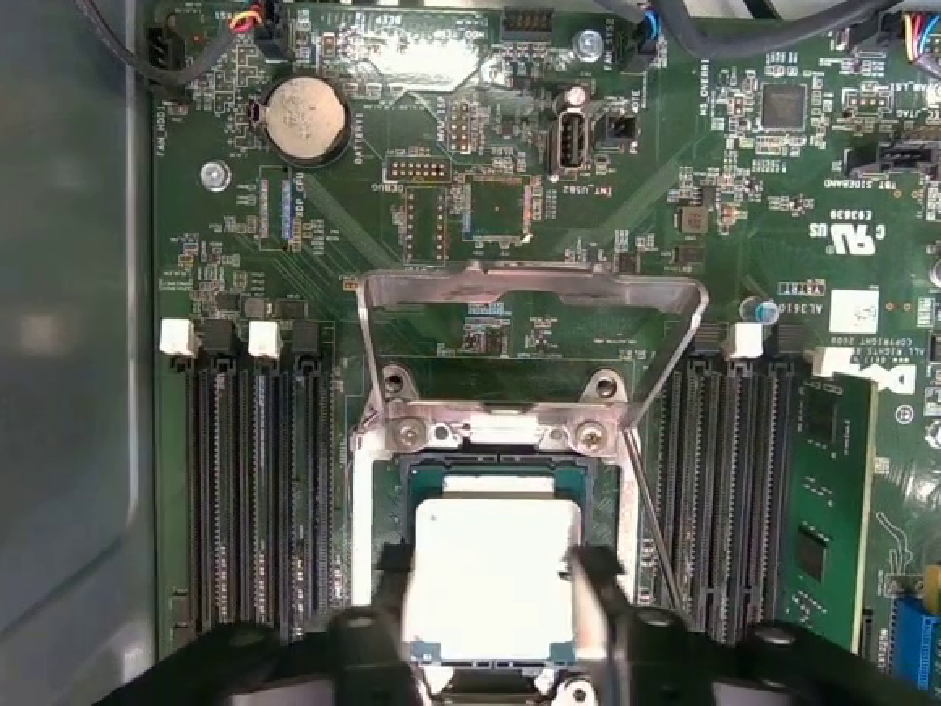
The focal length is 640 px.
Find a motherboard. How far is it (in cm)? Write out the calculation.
Location: (358, 140)
Edge pixels: (562, 547), (574, 13)
Apparent size = √((574 - 562)² + (547 - 13)²) = 534 px
Actual size ≈ 13.8 cm
Depth = focal length × actual size / apparent size = 640 × 13.8 / 534 = 16.5 cm
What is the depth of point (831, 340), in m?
0.172
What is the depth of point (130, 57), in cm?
13.9
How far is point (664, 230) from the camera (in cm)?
16.9
